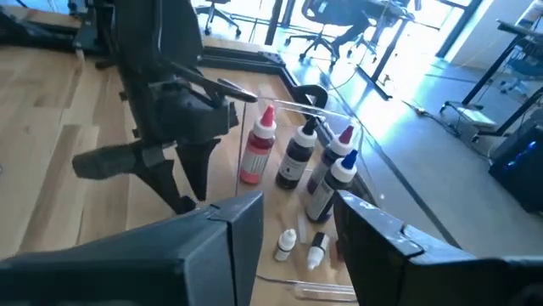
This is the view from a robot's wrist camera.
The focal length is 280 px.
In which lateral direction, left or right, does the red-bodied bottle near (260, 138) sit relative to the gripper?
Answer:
left
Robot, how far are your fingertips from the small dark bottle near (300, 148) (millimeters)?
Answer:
257mm
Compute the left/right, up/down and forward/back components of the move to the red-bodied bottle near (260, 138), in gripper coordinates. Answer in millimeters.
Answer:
left by 32mm, down by 51mm and forward by 245mm
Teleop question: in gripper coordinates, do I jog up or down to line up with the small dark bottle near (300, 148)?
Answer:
down
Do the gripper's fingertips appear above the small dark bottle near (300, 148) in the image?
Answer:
no
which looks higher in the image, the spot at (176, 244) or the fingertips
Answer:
the fingertips
